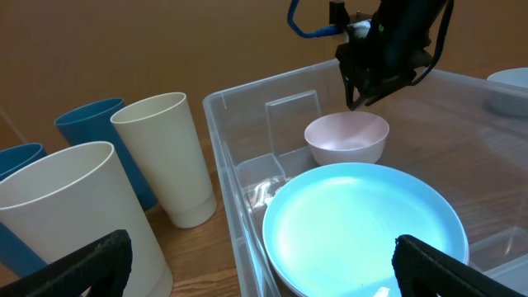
Operator: left/right distance from the fingertips to the light blue plate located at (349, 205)
[meters]
Robot: right by 0.100 meters
Operator: In this wrist-cam shot, is the bowl located at (345, 136) on the left or the right side of the fingers?
Robot: right
Operator: Estimate the straight-line distance from the gripper tips to the container located at (484, 172). [meters]
Robot: 0.368 meters
Operator: Teleop check — nudging the hand 0.39 meters forward, would it still be short of the light blue plate? True or false?
Robot: false
